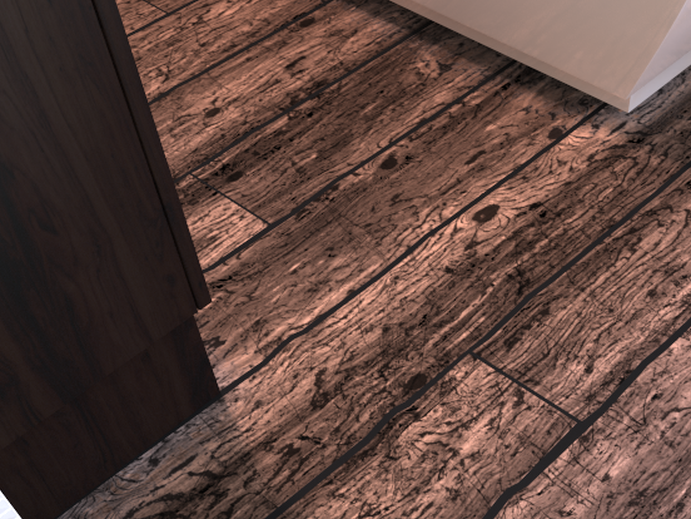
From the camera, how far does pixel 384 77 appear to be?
2.10 m

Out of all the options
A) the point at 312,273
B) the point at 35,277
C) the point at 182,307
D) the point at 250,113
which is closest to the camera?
the point at 35,277

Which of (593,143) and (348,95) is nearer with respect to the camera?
(593,143)

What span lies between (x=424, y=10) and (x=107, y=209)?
44.5 inches

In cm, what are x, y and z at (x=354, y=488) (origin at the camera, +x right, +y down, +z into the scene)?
(1, 31, 148)

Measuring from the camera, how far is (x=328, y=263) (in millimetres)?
1766

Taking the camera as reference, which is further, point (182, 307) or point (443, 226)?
point (443, 226)

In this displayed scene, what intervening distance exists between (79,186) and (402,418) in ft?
1.97

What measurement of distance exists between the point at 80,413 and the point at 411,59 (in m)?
1.03

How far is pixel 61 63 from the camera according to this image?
3.48ft

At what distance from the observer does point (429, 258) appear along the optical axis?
69.0 inches

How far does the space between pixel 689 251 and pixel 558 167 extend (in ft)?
0.92

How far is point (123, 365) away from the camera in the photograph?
1.41 metres

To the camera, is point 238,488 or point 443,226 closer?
point 238,488

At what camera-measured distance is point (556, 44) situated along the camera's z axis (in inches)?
73.7

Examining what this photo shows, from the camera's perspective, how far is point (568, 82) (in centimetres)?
199

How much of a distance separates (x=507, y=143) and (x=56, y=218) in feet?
3.20

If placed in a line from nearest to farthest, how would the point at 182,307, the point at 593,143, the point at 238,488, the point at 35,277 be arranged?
the point at 35,277 → the point at 182,307 → the point at 238,488 → the point at 593,143

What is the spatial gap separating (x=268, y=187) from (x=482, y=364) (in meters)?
0.52

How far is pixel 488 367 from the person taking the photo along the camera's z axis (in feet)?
5.23

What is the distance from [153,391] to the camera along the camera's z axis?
1487 millimetres

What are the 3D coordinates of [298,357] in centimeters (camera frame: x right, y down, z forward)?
(-7, 14, 164)

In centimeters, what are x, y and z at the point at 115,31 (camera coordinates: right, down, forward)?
(-22, -22, 109)
